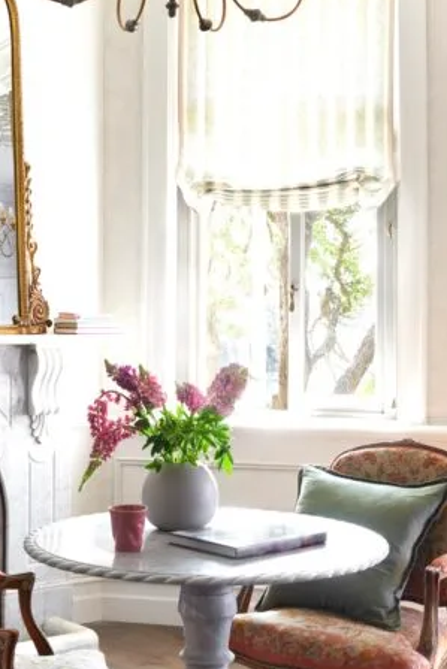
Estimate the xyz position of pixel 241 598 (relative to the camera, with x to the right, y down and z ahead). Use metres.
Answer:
(0.05, 0.79, 3.73)

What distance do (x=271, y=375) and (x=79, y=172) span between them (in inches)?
46.4

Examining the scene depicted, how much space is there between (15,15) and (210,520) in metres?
2.56

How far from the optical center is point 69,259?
5.27 m

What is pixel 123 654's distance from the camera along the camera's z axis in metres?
4.80

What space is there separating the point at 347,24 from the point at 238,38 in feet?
1.48

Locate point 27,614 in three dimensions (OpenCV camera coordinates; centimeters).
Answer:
(-50, 72, 321)

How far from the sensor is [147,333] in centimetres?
534

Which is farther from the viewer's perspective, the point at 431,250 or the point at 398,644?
the point at 431,250

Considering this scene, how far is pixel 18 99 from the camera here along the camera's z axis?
5.03m

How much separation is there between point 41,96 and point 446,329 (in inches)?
74.8

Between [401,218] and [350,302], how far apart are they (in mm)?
406

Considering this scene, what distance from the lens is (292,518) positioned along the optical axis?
3.55 meters

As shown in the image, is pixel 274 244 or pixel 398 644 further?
pixel 274 244

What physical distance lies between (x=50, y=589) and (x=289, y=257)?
171 centimetres

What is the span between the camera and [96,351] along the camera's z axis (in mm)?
5338

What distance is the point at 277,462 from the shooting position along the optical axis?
5.24 meters

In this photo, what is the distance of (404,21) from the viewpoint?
5.20 metres

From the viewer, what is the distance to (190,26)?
5382mm

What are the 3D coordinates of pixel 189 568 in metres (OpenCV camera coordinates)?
(-0.08, 0.55, 2.92)

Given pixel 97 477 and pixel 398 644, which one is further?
pixel 97 477
